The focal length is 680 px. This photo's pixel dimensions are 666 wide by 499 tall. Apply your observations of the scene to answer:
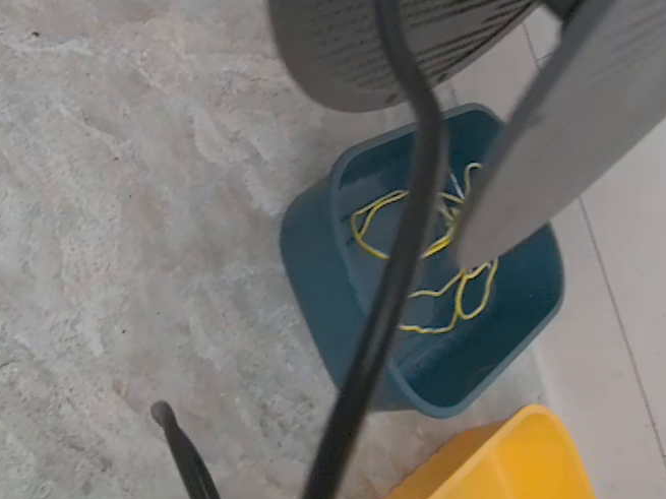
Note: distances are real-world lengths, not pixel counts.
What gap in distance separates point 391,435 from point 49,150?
0.911ft

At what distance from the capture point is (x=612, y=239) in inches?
23.64

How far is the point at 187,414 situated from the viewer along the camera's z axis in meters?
0.367

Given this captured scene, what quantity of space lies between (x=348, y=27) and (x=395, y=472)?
34.2 cm

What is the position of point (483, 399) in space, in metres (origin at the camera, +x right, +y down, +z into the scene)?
(0.116, 0.111, 0.553)

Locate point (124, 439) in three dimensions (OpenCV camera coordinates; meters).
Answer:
(-0.105, 0.088, 0.339)

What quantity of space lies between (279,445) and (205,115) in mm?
194

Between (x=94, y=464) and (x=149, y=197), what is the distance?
0.136 metres

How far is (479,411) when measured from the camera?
1.791 ft

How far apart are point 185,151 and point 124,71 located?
5.6cm

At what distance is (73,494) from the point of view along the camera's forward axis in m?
0.316

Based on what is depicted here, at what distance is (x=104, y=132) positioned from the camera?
0.374 meters

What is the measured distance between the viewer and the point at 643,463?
1.978 ft

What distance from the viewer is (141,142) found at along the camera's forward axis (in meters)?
0.390

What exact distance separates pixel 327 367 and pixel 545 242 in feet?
0.741

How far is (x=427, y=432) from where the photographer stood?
1.630ft

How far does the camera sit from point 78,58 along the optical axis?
1.226ft

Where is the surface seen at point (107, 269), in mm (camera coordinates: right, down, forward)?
(-120, 10, 354)
